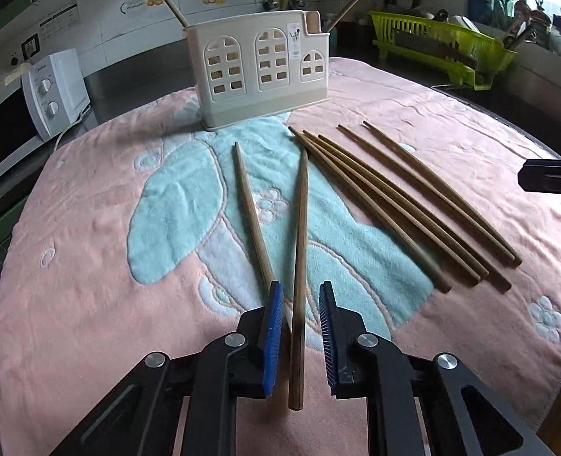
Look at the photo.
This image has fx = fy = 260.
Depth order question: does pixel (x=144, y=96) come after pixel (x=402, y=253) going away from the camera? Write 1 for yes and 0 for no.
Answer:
1
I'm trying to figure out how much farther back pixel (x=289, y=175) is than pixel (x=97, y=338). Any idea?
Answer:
Depth difference is 9.9 cm.
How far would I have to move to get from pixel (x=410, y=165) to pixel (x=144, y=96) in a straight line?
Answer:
Somewhere around 71.9 cm.
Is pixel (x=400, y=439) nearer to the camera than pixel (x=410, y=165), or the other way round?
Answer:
Pretty sure it's pixel (x=400, y=439).
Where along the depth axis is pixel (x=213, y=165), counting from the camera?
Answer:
26.1 cm from the camera.
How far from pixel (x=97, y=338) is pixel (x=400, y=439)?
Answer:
It's about 18.3 cm.
